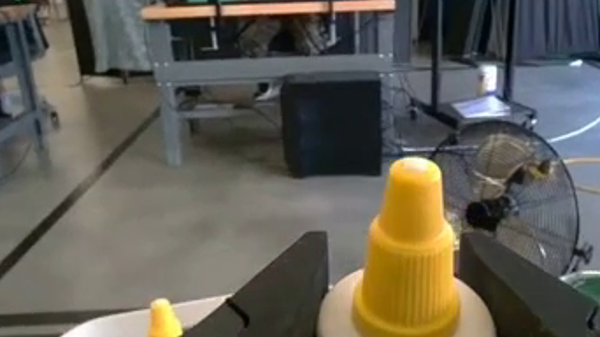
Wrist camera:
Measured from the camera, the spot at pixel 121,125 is 381 centimetres away.
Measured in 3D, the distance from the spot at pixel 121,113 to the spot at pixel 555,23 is 366 centimetres.
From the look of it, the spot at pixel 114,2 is 474 centimetres from the camera.
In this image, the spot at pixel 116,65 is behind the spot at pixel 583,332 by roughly 487 centimetres.
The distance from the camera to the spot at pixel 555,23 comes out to 479 centimetres.
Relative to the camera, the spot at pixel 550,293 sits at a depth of 8 centimetres.
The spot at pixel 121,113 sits 409 centimetres from the camera.
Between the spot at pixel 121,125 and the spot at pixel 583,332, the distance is 395 centimetres.
